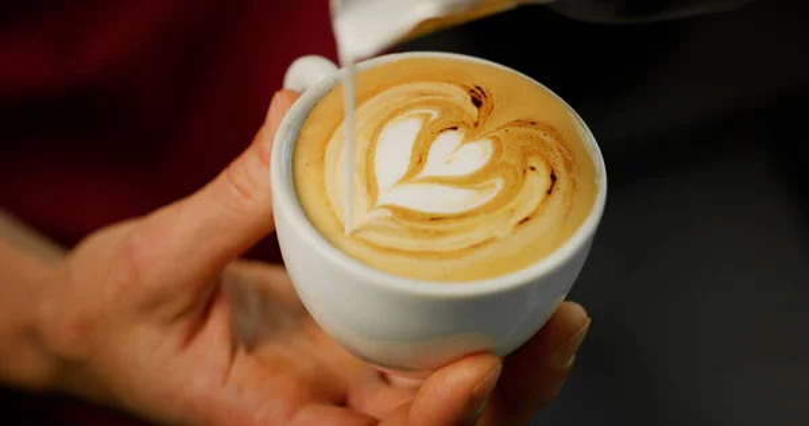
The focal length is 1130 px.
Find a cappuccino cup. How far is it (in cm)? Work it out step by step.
Position in the image: (434, 206)
Endpoints: (270, 177), (593, 231)
Apparent size = √((593 − 270)² + (231 − 177)²) = 327 px
Actual size ≈ 9.5 cm
Depth = focal length × actual size / apparent size = 1130 × 9.5 / 327 = 32.8 cm
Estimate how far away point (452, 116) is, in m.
0.351
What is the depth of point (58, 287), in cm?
45.3
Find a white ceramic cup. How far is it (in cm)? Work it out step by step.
Position in the image: (399, 301)
Endpoints: (270, 177), (526, 339)
Apparent size = √((526 − 270)² + (339 − 177)²) = 303 px
Actual size ≈ 8.4 cm
Depth = focal length × actual size / apparent size = 1130 × 8.4 / 303 = 31.3 cm
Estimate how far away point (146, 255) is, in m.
0.413
